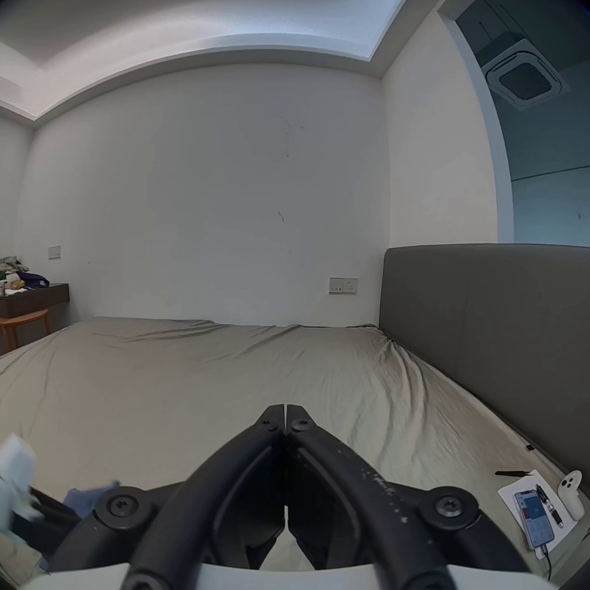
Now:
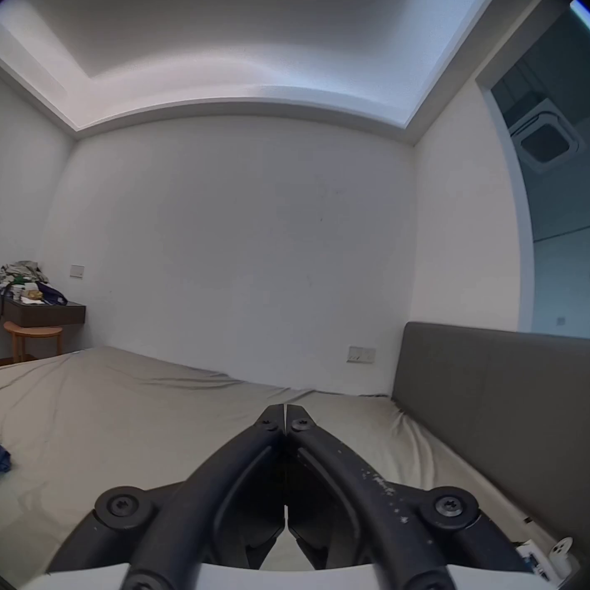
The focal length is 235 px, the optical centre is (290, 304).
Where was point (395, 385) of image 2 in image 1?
[381, 314]
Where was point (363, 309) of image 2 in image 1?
[340, 239]
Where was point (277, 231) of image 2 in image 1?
[244, 172]
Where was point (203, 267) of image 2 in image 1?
[175, 219]
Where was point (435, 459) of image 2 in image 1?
[424, 381]
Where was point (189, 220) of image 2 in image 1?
[155, 176]
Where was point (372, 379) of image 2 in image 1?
[356, 309]
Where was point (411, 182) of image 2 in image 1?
[379, 112]
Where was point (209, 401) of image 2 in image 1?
[193, 347]
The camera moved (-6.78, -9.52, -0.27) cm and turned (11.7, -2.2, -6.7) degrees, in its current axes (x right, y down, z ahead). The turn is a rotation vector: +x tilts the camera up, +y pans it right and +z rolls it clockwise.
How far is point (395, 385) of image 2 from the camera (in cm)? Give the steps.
In image 1: (381, 314)
Lens distortion: too large to triangulate
Depth: about 130.6 cm
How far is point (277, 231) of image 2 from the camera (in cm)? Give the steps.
In image 1: (244, 172)
Lens distortion: too large to triangulate
Depth: about 138.5 cm
